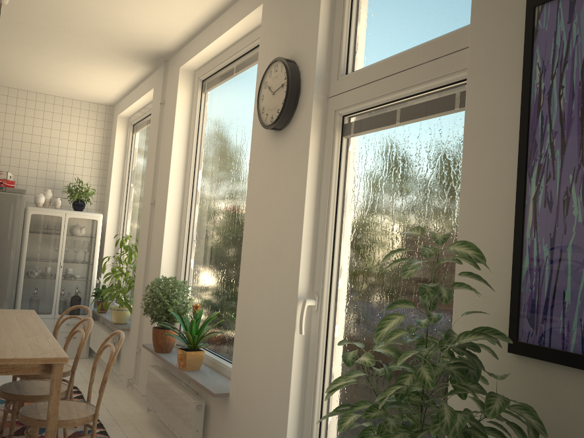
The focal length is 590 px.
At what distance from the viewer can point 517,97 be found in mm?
1683

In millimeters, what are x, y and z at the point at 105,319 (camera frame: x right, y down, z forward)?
(-1862, 1003, 5840)

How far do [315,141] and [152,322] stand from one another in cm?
218

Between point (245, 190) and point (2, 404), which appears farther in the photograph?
point (2, 404)

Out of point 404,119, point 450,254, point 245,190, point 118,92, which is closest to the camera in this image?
point 450,254

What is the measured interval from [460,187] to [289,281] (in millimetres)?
1040

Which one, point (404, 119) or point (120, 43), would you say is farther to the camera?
point (120, 43)

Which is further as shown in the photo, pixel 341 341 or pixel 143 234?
pixel 143 234

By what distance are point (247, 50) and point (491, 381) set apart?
9.53ft

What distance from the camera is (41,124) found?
6.60 meters

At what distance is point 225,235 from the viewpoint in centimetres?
398

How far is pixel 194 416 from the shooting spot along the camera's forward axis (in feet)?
11.2

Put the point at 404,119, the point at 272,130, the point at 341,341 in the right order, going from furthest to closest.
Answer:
the point at 272,130
the point at 404,119
the point at 341,341

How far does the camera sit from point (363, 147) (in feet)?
8.35

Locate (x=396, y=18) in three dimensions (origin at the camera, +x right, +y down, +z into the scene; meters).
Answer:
(0.44, -0.83, 2.42)

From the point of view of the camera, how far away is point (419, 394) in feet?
4.84

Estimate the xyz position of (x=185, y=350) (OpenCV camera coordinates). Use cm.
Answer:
(-68, 84, 373)

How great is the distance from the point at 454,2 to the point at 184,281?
2882 mm

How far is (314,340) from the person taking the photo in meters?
2.67

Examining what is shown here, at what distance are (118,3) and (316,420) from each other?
9.71 feet

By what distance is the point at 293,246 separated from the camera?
2.76 metres

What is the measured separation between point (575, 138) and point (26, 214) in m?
5.79

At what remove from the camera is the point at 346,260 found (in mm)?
2572
